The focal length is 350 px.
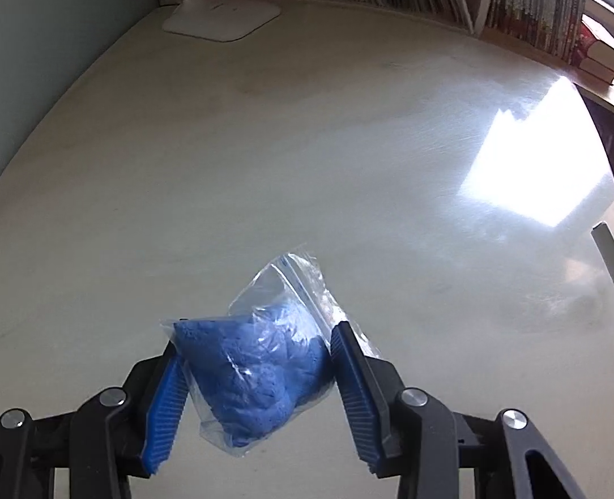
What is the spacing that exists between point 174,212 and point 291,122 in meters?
0.128

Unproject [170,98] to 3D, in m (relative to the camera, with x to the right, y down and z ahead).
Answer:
(-0.135, -0.155, 0.313)

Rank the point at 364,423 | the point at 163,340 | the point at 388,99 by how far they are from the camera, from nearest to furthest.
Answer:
the point at 364,423
the point at 163,340
the point at 388,99

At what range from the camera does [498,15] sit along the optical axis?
41.5 centimetres

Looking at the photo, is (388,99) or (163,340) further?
(388,99)

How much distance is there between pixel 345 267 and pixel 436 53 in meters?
0.315

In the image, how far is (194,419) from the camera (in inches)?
7.15

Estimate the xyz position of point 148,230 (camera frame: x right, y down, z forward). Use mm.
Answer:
(-117, -14, 240)

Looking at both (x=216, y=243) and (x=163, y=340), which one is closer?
(x=163, y=340)

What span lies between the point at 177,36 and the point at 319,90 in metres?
0.235

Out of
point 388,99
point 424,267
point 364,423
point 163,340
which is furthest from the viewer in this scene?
point 388,99

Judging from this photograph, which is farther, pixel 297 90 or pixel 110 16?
pixel 110 16

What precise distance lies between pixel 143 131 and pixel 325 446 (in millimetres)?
302

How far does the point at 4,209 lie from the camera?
9.86 inches

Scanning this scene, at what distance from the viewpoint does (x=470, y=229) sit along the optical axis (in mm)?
245

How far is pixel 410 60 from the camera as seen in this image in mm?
348

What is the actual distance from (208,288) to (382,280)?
113 millimetres

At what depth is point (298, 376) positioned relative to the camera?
0.310ft

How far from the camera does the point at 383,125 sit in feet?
0.960

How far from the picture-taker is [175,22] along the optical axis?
0.388 meters

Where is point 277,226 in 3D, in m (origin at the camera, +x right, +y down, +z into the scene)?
(-0.021, -0.016, 0.243)

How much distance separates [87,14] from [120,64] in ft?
0.364

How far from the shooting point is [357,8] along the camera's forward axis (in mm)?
416
